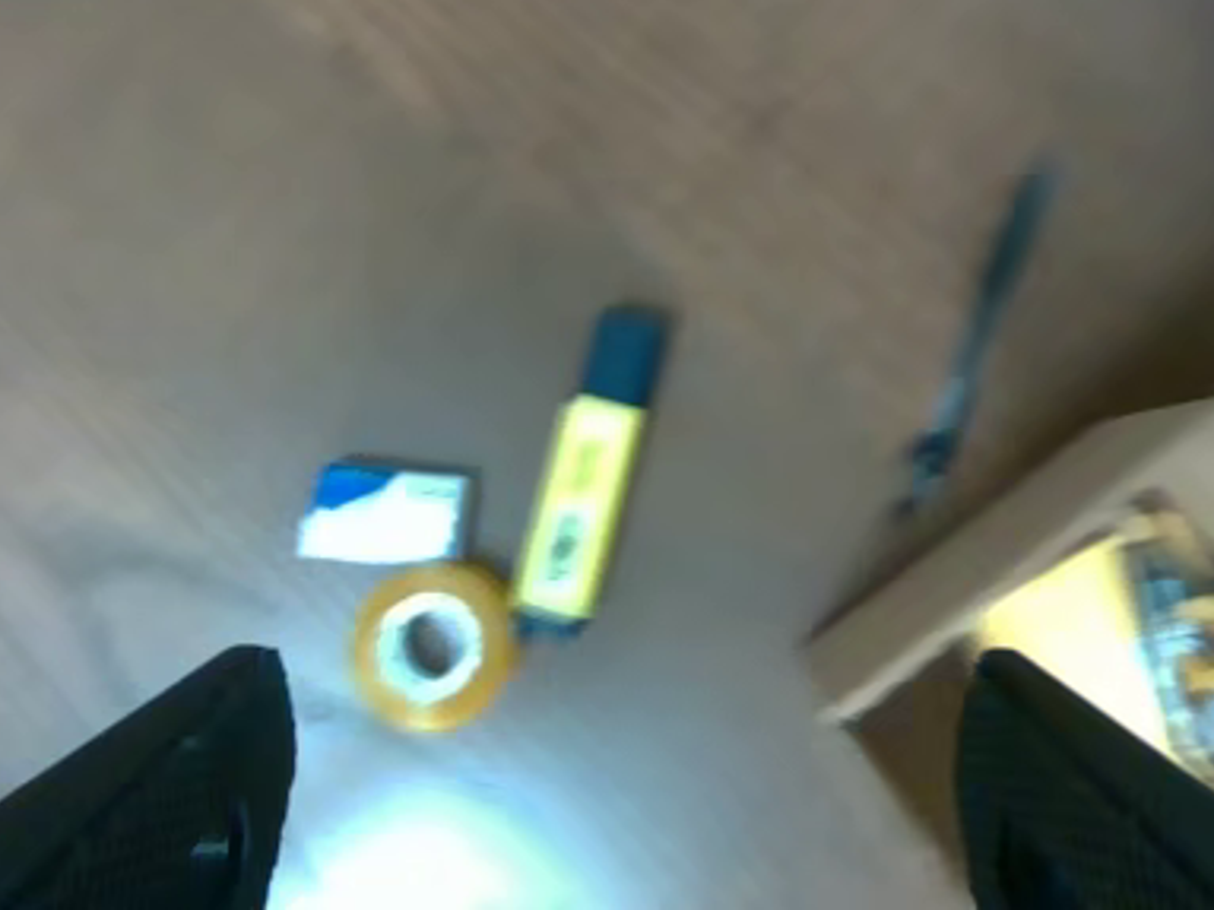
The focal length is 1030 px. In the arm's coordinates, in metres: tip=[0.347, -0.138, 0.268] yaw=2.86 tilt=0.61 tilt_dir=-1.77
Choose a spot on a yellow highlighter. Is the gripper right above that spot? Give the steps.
Yellow highlighter: at (597, 432)
Spot straight below the gripper: (655, 554)
Offset right in the picture ≈ -0.020 m
Offset up in the picture ≈ 0.042 m
Picture right, in the arm's axes = (cos(yaw), sin(yaw)) = (cos(2.86), sin(2.86)) = (-0.961, 0.278)
Picture up, in the arm's axes = (-sin(yaw), cos(yaw)) = (-0.278, -0.961)
Move = offset right × picture right + offset up × picture up = -0.020 × (-0.961, 0.278) + 0.042 × (-0.278, -0.961) = (0.008, -0.046) m
Goal = tip + move = (0.347, -0.138) + (0.008, -0.046) = (0.355, -0.184) m
Length of the move = √(0.008² + (-0.046)²) = 0.047 m
Lined up (within 0.02 m)? 0.047 ≥ 0.02, so no
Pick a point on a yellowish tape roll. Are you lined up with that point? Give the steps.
Yellowish tape roll: at (435, 642)
Spot straight below the gripper: (655, 554)
Offset right in the picture ≈ -0.076 m
Offset up in the picture ≈ -0.031 m
Picture right, in the arm's axes = (cos(yaw), sin(yaw)) = (cos(2.86), sin(2.86)) = (-0.961, 0.278)
Picture up, in the arm's axes = (-sin(yaw), cos(yaw)) = (-0.278, -0.961)
Move = offset right × picture right + offset up × picture up = -0.076 × (-0.961, 0.278) + (-0.031) × (-0.278, -0.961) = (0.082, 0.009) m
Goal = tip + move = (0.347, -0.138) + (0.082, 0.009) = (0.429, -0.129) m
Length of the move = √(0.082² + 0.009²) = 0.082 m
Lined up (within 0.02 m)? 0.082 ≥ 0.02, so no
